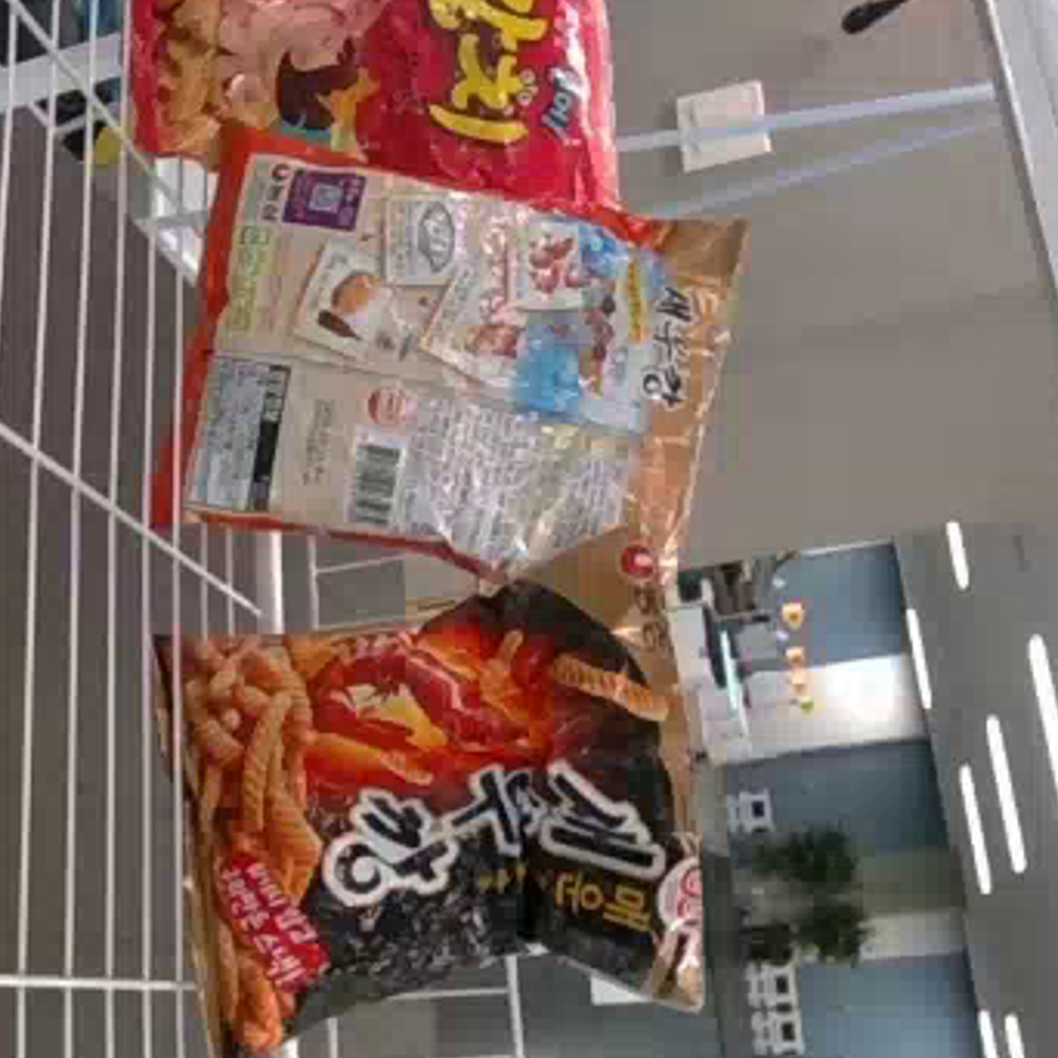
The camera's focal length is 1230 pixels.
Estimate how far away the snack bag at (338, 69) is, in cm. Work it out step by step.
Real size ≈ 20.8 cm
Opposite edges: (131, 69), (607, 69)
Size in the image = 607 - 131 = 476 px
Depth = focal length · real size / size in the image = 1230 · 20.8 / 476 = 53.7 cm
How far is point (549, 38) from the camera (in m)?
0.518
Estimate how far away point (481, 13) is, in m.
0.507
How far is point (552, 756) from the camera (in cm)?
41.1
